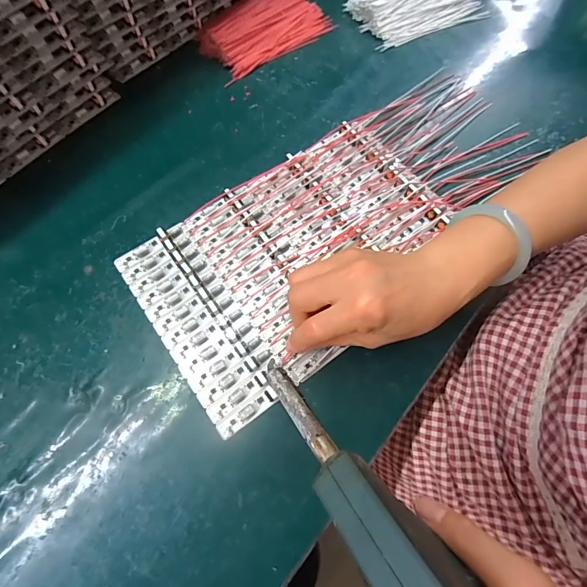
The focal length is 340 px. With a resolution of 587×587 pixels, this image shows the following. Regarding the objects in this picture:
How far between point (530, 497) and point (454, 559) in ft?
0.623

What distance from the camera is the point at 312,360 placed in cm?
29.6

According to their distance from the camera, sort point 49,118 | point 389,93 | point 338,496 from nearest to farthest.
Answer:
point 338,496 → point 49,118 → point 389,93

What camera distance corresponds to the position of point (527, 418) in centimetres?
31.2

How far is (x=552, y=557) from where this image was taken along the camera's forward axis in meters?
0.305

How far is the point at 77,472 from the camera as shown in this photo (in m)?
0.265

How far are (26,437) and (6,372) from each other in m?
0.059

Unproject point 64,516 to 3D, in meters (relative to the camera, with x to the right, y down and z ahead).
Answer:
(-0.169, 0.165, 0.255)

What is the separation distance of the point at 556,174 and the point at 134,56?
0.448 m

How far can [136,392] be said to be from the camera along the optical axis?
287 millimetres

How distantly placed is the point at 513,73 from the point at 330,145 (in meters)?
0.258

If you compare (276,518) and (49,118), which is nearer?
(276,518)

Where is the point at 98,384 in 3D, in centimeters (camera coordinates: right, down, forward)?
(-16.3, 7.6, 28.8)

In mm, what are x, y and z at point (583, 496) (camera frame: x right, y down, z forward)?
(185, 129, 219)

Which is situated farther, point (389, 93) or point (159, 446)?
point (389, 93)

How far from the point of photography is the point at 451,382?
0.368 metres

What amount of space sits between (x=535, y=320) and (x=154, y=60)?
0.504 metres

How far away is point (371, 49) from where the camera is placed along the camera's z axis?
434 mm

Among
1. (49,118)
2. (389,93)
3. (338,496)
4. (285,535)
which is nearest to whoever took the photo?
(338,496)

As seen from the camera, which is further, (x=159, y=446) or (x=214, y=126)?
(x=214, y=126)

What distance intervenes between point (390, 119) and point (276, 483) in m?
0.383

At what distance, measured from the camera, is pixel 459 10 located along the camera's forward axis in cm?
45.8

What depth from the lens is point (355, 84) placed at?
409mm
